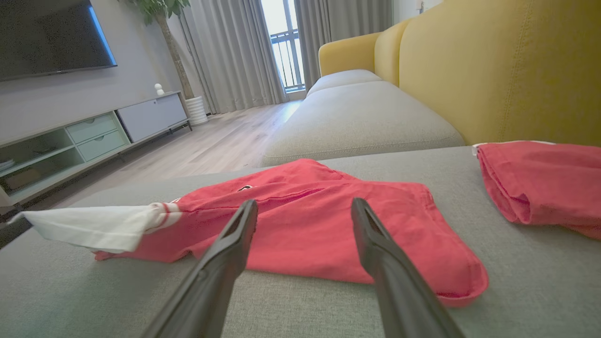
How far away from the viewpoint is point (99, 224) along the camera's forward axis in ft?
0.678

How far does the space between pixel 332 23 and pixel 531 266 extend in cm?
371.0

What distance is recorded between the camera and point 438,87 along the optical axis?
0.763 m

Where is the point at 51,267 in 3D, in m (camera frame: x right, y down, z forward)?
(-0.333, 0.107, 0.292)

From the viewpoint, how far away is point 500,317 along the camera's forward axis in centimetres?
15.3

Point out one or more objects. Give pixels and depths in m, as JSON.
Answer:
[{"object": "low cabinet", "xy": [94, 132], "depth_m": 1.822}]

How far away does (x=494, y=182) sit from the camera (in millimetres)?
244

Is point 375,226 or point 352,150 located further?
point 352,150

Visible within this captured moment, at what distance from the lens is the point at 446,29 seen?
684 millimetres

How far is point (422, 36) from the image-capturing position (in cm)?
91.5

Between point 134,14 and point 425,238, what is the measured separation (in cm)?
380.0

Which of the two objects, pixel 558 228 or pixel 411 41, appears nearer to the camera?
pixel 558 228

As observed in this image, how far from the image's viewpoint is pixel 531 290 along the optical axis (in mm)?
163

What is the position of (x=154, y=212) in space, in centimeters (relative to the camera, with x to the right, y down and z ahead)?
(-14.3, 2.4, 22.3)

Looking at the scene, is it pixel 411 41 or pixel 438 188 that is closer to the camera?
pixel 438 188

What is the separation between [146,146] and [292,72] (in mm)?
2336

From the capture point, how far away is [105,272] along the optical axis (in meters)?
0.263

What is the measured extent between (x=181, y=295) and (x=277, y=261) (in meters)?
0.160
